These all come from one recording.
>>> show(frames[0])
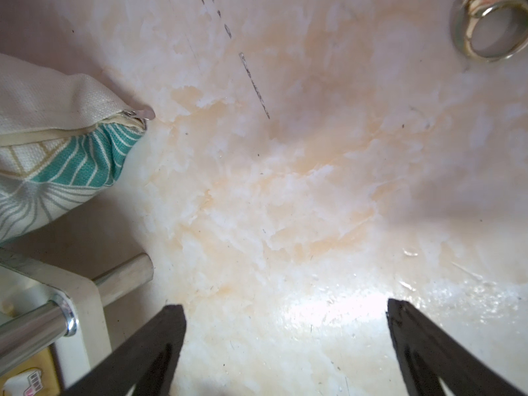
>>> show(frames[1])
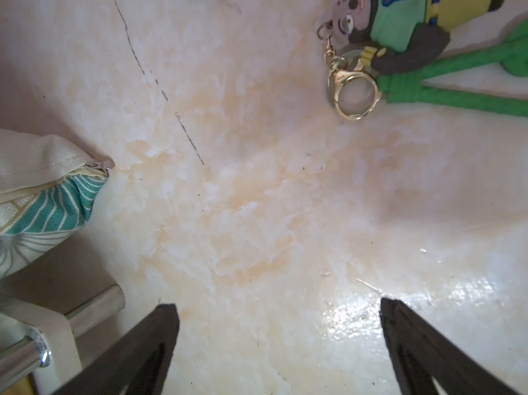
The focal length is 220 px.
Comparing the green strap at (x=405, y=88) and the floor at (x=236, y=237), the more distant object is the floor.
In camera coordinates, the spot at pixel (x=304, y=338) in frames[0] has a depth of 16.7 centimeters.
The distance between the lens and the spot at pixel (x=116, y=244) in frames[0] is 24.9 centimeters.
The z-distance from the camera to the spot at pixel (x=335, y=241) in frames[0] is 14.0 centimeters.
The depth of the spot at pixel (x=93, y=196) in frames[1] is 22.5 centimeters.
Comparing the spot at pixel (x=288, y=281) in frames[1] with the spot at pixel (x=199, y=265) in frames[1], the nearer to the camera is the spot at pixel (x=288, y=281) in frames[1].
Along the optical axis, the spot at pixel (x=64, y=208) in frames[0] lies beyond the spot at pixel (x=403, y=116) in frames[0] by 8.9 centimeters.
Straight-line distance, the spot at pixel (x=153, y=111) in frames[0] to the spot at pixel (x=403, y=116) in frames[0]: 18.1 centimeters.
